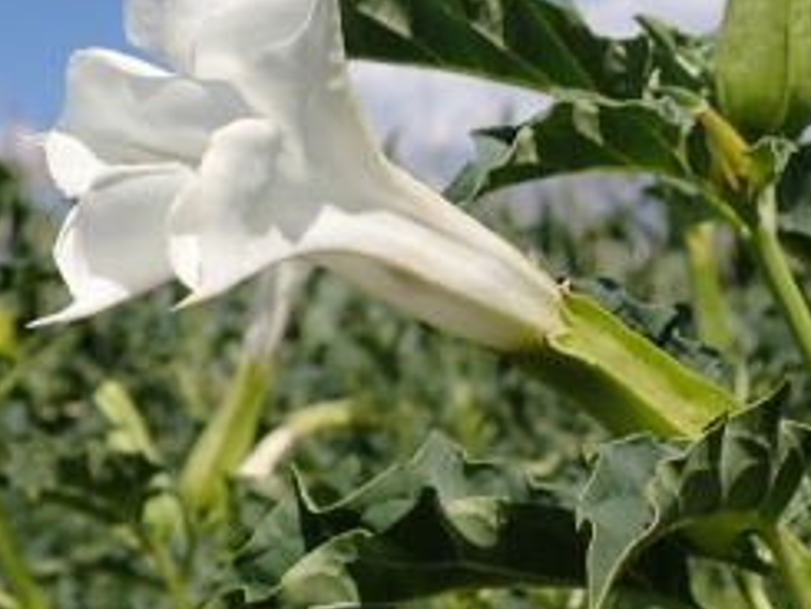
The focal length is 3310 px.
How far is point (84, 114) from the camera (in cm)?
37.1
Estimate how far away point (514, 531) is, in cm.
37.8
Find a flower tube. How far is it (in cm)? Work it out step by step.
Position in the image: (302, 180)
Endpoints: (77, 54), (700, 425)
Span in the image = √((700 - 77)² + (425 - 54)²) = 725 px
Real span ≈ 8.0 cm
Depth = focal length × real span / span in the image = 3310 × 8.0 / 725 = 36.5 cm
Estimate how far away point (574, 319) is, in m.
0.384
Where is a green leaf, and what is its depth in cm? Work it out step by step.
Position in the image: (412, 547)
Endpoints: (220, 580), (683, 561)
Span in the image = √((683 - 220)² + (580 - 561)²) = 463 px
Real span ≈ 5.3 cm
Depth = focal length × real span / span in the image = 3310 × 5.3 / 463 = 37.9 cm
